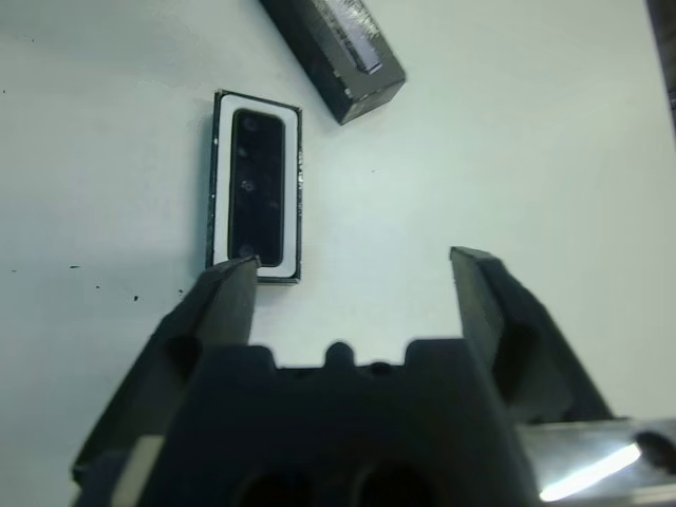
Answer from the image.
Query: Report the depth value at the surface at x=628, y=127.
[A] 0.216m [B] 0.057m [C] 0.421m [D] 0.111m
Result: C
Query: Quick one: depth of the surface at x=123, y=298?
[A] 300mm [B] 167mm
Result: B
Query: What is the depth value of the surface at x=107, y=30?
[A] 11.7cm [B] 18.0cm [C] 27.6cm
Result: B
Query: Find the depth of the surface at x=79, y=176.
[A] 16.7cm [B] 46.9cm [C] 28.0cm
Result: A
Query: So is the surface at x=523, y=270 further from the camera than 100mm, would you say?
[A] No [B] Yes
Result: B
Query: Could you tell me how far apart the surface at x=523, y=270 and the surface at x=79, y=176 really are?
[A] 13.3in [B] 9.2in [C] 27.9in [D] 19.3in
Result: A
